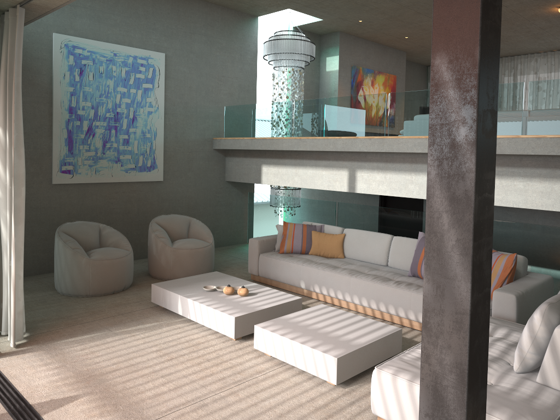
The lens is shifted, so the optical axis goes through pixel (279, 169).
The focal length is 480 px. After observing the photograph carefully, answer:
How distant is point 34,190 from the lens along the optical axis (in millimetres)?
6472

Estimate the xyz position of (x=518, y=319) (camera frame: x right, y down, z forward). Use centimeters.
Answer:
(204, 128, 412)

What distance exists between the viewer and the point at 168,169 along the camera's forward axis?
7926 millimetres

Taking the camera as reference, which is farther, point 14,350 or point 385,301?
point 385,301

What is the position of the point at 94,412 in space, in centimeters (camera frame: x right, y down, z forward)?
(-122, 160, 317)

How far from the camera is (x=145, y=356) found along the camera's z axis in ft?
13.3

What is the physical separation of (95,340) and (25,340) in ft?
2.00

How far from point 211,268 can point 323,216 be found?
2.08m

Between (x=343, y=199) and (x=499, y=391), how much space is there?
6232 millimetres

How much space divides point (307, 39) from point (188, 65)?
7.70ft

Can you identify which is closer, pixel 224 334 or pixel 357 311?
pixel 224 334

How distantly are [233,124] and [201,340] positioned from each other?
468 cm

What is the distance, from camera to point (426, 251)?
1.23 m

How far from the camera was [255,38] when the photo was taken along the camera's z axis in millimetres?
9140

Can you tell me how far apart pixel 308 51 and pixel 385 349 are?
20.2ft

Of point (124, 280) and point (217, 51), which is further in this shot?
point (217, 51)

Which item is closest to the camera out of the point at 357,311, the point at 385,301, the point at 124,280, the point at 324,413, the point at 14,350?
the point at 324,413

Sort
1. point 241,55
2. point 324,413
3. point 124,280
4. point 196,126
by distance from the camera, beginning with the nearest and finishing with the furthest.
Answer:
point 324,413 → point 124,280 → point 196,126 → point 241,55

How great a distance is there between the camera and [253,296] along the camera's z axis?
497cm

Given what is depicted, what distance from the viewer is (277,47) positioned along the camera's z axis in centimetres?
883

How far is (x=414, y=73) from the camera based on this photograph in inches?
525

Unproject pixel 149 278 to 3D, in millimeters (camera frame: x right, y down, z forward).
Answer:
(-1762, 1467, 6527)

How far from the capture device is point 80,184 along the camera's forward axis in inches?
272
